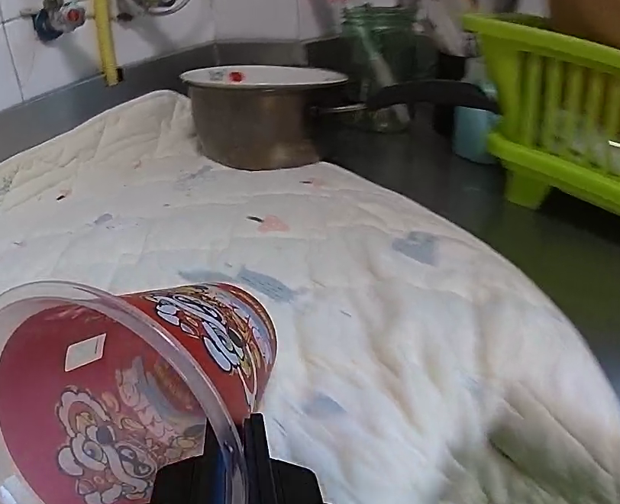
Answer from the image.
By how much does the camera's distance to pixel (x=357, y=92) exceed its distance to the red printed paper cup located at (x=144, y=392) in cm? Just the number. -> 46
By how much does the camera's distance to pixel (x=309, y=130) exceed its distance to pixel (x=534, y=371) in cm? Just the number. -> 23
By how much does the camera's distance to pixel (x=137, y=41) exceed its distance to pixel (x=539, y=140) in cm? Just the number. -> 18
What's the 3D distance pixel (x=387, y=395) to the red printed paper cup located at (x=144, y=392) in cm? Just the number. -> 14
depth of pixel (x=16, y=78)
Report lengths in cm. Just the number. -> 46
